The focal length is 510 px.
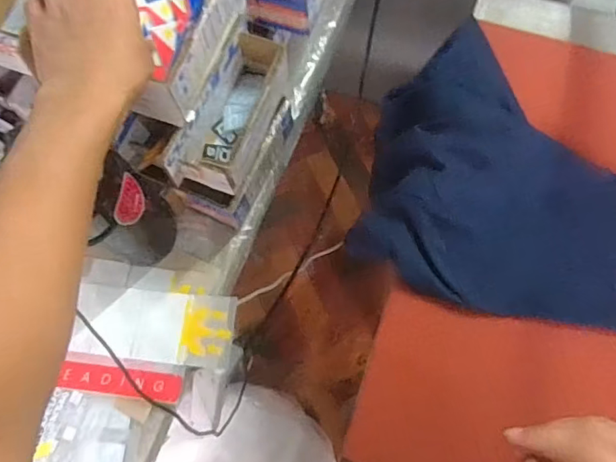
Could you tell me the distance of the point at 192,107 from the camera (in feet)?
1.594

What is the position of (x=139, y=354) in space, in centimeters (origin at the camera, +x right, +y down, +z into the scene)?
(-19.0, 13.5, 59.8)

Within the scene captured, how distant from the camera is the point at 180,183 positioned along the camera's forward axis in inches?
21.97

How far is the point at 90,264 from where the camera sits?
642 millimetres

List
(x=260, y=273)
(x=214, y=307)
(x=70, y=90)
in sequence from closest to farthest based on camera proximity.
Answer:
1. (x=70, y=90)
2. (x=214, y=307)
3. (x=260, y=273)

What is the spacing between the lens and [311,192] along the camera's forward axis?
4.788ft

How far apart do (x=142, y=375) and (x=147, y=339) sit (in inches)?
1.50

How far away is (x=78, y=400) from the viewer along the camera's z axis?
592mm

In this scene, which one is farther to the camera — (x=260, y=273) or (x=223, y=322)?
(x=260, y=273)

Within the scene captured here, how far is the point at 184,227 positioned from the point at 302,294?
0.784m

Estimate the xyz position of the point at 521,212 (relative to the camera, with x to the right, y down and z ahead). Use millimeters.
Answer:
(200, -20, 486)

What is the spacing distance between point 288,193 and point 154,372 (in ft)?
2.899

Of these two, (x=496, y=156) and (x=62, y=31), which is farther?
(x=496, y=156)

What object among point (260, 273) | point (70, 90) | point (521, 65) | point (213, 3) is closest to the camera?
point (70, 90)

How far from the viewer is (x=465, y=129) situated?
0.496 metres

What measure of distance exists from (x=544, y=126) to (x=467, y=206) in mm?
136

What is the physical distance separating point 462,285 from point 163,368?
1.116 feet

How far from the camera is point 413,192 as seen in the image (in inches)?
18.99

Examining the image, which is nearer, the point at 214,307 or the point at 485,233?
the point at 485,233

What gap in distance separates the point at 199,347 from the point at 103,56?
0.359m

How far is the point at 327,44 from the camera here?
0.700 meters

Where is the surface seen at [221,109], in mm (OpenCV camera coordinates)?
(-98, -140, 571)

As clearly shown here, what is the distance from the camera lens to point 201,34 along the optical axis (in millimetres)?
440
